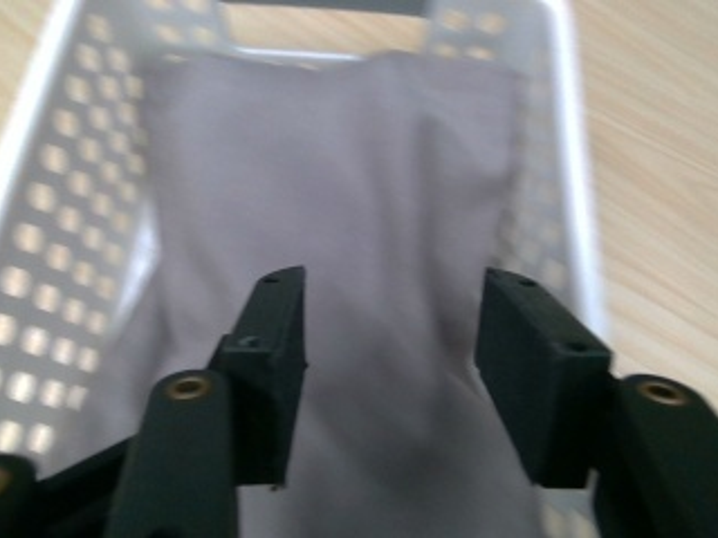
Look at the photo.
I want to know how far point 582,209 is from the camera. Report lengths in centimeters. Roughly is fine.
14 cm
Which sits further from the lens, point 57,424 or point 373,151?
point 373,151
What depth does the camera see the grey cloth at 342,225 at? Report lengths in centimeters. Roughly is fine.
20 cm
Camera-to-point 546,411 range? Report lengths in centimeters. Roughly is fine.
7 cm
